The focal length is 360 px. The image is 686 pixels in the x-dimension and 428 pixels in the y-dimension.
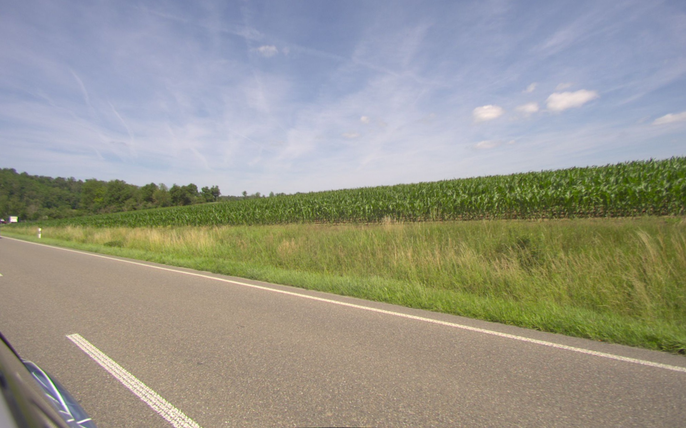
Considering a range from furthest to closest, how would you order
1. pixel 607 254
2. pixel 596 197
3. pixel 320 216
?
pixel 320 216
pixel 596 197
pixel 607 254

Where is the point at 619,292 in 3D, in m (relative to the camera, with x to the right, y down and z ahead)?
(4.75, 1.31, 6.01)

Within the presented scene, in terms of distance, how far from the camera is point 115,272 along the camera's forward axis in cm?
1049

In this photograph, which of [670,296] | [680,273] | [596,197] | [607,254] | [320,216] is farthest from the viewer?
[320,216]

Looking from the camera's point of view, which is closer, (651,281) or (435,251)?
(651,281)

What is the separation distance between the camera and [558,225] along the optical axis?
847cm

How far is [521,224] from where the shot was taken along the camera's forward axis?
9111 millimetres

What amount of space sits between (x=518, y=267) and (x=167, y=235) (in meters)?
17.0

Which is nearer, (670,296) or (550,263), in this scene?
(670,296)

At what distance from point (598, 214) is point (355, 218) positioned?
791cm

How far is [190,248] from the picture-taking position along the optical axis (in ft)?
53.2

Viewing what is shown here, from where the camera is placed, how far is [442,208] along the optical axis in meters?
12.6

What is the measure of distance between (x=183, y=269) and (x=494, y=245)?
9.05 meters

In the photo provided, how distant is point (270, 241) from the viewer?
13.1 metres

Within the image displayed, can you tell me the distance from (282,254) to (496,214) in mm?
7120

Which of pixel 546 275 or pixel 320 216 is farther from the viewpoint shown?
pixel 320 216

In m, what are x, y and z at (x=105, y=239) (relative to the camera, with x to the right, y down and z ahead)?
(-15.27, 1.73, 23.49)

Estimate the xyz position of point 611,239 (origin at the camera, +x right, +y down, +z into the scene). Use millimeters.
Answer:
(5699, 546, 7431)

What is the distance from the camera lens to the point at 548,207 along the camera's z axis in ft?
34.1

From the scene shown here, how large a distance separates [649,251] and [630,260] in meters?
0.48

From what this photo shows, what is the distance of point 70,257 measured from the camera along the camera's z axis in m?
15.4

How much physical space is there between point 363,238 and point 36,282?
864cm

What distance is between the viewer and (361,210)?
14.1m
